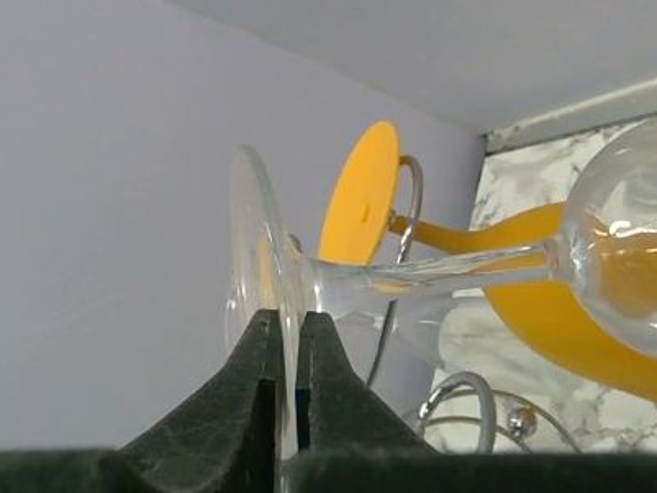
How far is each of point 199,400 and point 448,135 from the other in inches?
31.37

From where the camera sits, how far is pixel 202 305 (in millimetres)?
727

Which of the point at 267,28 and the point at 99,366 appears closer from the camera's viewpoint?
the point at 99,366

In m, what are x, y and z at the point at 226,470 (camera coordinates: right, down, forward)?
(-0.010, 0.021, 0.068)

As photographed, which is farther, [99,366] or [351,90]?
[351,90]

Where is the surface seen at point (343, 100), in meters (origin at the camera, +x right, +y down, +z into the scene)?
(0.017, -0.166, 0.806)

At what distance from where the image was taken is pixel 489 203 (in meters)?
0.799

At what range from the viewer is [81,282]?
678 mm

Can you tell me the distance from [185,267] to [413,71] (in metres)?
0.316

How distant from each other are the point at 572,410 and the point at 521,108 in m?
0.340

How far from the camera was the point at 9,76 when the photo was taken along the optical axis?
0.657m

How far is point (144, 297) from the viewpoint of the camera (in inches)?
27.65

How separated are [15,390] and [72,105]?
272mm

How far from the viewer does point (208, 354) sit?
0.728 m

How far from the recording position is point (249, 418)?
3.50 inches

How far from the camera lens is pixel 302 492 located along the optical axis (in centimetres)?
3.4

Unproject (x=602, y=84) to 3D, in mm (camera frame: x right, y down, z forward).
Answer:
(261, -155, 675)

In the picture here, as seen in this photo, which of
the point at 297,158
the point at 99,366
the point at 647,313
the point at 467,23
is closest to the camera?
the point at 647,313

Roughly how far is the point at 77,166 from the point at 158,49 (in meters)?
0.145

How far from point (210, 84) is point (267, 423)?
0.690 metres

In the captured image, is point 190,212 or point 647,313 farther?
point 190,212

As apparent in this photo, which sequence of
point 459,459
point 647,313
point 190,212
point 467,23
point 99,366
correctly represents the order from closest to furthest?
point 459,459, point 647,313, point 467,23, point 99,366, point 190,212

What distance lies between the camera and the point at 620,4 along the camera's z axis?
546mm
